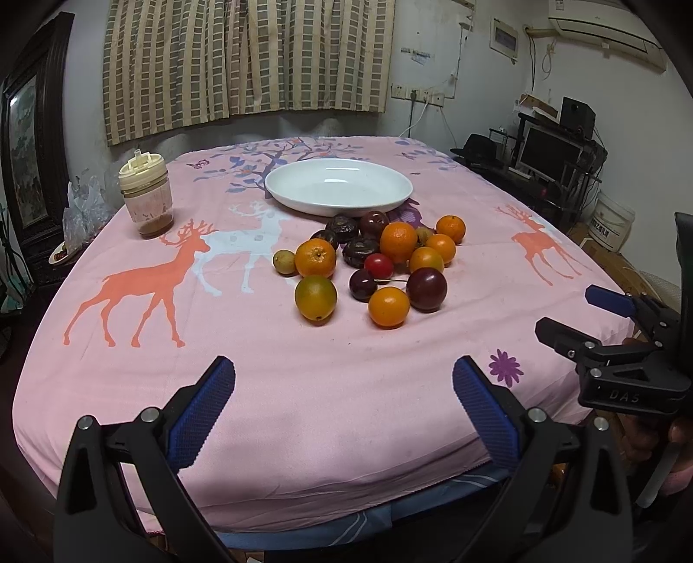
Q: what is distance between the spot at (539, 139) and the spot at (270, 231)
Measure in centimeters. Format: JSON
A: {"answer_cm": 175.3}
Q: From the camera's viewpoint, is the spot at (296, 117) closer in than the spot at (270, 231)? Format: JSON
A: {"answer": false}
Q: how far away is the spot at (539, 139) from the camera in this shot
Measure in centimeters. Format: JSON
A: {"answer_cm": 113.1}
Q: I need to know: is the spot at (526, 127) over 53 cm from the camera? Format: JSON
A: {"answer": true}
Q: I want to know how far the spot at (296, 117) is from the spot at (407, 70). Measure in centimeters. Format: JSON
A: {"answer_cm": 66.8}
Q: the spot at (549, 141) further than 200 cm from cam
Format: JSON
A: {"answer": false}
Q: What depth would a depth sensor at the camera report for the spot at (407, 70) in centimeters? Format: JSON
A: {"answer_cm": 107.0}
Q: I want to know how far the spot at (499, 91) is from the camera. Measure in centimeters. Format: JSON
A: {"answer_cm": 117.6}
